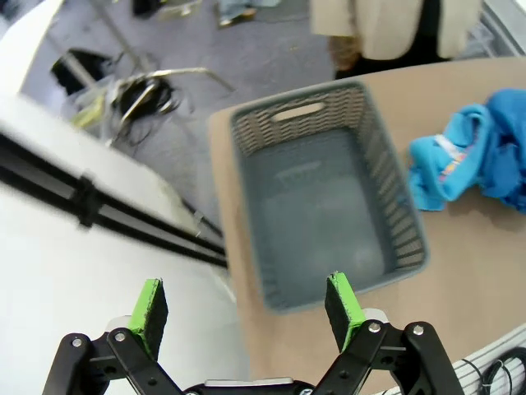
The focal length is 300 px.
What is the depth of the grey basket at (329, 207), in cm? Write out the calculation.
Real size: about 30.5 cm
Edges: (294, 90), (346, 274)
Size in pixels = sqrt((346 - 294)^2 + (274 - 90)^2) = 191 px
Distance = focal length * real size / size in pixels = 300 * 30.5 / 191 = 47.9 cm
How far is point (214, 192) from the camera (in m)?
1.529
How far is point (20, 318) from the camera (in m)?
0.318
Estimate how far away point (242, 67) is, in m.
1.748
